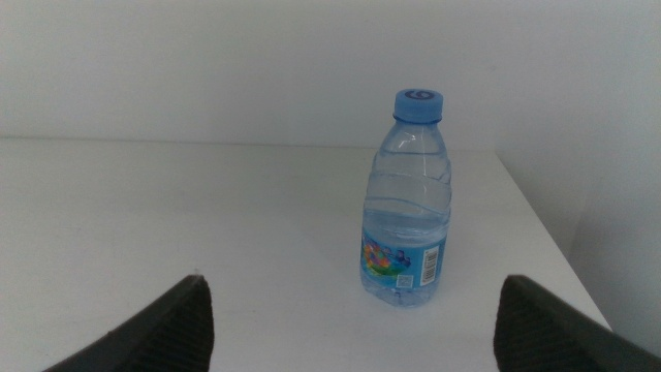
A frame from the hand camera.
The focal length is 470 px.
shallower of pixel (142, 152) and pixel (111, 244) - Pixel (111, 244)
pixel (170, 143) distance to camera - 64.0 centimetres
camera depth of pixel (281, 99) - 62.0 centimetres
